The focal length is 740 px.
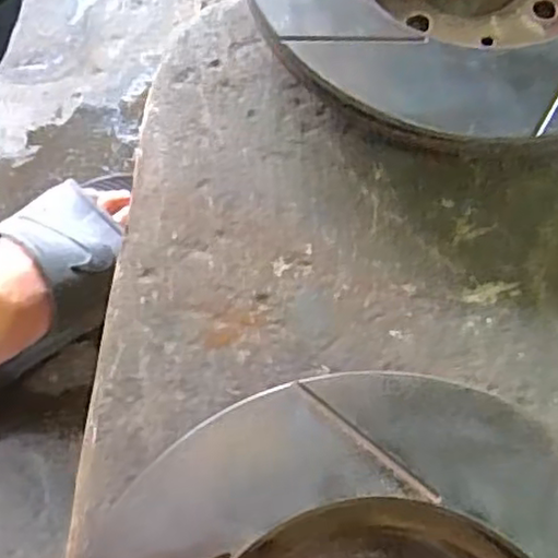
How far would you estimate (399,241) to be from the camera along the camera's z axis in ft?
1.234

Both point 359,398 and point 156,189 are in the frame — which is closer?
point 359,398

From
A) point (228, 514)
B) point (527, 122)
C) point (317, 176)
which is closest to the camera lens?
point (228, 514)

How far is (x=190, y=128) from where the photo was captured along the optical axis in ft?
1.306

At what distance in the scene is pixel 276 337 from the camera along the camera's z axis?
0.362 metres

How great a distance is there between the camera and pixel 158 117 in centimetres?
40.7

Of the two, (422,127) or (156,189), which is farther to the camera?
(156,189)

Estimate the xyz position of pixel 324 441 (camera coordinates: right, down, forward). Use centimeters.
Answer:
(1.8, 6.5, 30.5)

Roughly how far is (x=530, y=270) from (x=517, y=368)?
51 mm

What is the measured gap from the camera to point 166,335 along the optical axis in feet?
1.194

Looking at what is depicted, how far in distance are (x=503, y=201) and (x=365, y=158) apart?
74 mm

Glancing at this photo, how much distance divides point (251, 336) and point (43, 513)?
0.301m

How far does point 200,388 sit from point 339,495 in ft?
0.297

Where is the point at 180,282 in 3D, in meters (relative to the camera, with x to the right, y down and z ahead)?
(-0.050, 0.001, 0.373)

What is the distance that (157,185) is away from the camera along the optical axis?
392mm

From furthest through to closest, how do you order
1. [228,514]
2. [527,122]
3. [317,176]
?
[317,176]
[527,122]
[228,514]

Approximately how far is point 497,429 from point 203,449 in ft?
0.388

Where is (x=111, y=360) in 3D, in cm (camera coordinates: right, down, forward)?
(-8.3, 4.0, 36.6)

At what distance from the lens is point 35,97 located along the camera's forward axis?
26.50 inches

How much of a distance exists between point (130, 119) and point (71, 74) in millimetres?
80

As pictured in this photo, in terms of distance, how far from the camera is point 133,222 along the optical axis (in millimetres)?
390

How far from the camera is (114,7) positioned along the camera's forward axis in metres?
0.693

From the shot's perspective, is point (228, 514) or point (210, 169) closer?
point (228, 514)
